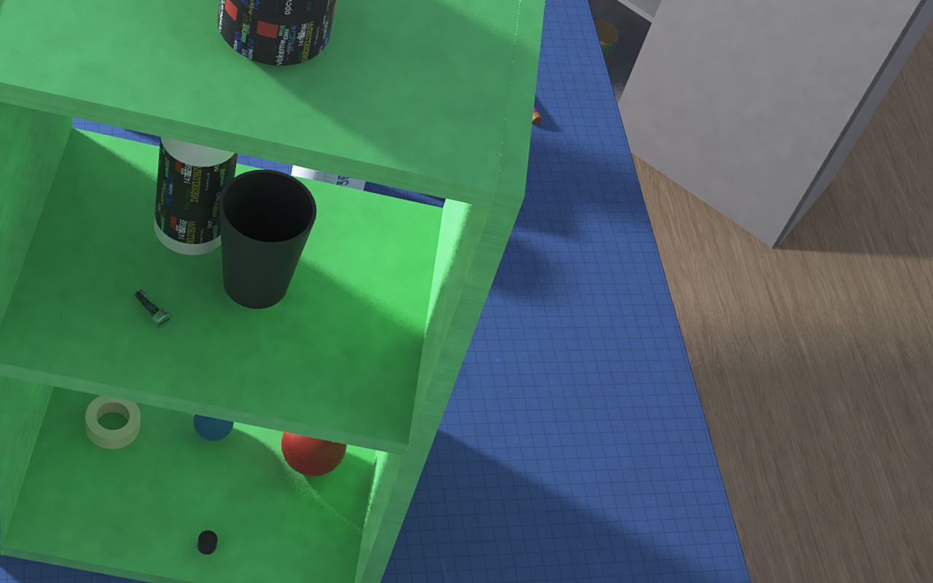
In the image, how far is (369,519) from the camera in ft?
4.75

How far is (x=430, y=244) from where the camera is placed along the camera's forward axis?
1.32 m

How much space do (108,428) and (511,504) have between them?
414 millimetres

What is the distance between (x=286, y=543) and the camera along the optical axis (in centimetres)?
147.3

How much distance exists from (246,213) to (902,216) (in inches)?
91.10

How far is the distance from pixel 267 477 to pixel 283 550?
0.264 ft

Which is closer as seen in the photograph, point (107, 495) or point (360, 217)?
point (360, 217)

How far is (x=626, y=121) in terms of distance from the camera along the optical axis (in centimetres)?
315.0

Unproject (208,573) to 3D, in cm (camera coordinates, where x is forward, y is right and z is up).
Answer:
(143.8, -24.4, -26.6)

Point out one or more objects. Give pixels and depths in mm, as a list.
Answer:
- cup (263, 219): 1238 mm

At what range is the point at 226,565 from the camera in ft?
4.75

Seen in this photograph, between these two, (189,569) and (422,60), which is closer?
(422,60)

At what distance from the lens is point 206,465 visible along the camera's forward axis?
1505 mm

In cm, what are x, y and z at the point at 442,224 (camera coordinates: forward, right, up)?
(132.3, -2.1, 5.8)

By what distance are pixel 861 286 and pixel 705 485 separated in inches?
62.70

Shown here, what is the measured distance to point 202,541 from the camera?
143.9 cm

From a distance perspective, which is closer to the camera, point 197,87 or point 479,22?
point 197,87

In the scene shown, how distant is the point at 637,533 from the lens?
158.2 centimetres
